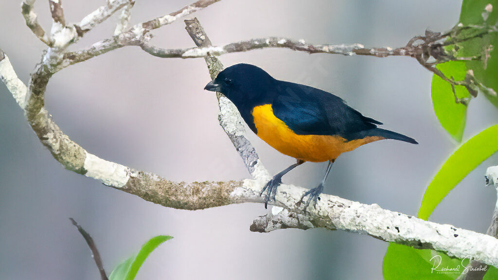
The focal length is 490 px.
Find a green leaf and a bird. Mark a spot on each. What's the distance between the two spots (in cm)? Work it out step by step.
Green leaf: at (448, 99), depth ≈ 25.0 cm
Bird: at (296, 121), depth ≈ 23.0 cm
Gap in the image plane ≈ 8.0 cm
Depth gap = 25.0 - 23.0 = 2.0 cm
Distance = √(gap in the image plane² + depth gap²) = √(8.0² + 2.0²) = 8.2 cm
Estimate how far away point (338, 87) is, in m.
0.240
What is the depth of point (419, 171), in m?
0.255
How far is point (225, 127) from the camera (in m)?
0.251
